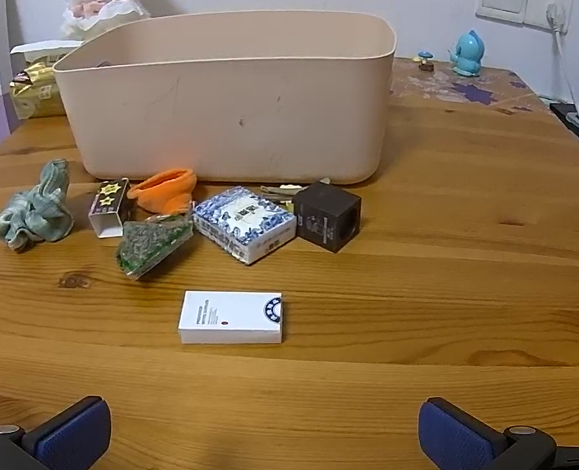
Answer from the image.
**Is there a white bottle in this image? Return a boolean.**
False

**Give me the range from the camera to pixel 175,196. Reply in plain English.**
About 14 in.

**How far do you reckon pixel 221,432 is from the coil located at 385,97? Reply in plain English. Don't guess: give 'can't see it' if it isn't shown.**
can't see it

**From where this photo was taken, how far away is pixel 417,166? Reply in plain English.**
Pixel 417,166 sits about 17 in away.

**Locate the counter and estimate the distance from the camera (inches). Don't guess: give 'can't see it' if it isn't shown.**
403,289, 12 in

